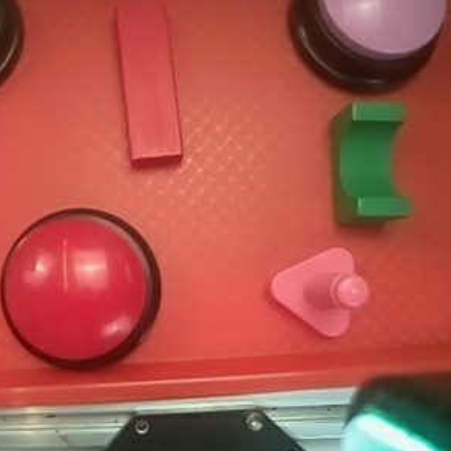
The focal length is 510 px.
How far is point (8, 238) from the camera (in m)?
0.288
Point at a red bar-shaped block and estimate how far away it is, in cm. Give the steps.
Location: (142, 23)
Opposite edges: (140, 3), (157, 163)
Size in the image = sqrt((157 - 140)**2 + (163 - 3)**2) = 161 px
True size ~ 9.4 cm
Distance from the camera = focal length * true size / size in the image = 510 * 9.4 / 161 = 29.8 cm
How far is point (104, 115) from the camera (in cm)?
29.3
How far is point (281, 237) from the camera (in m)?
0.290
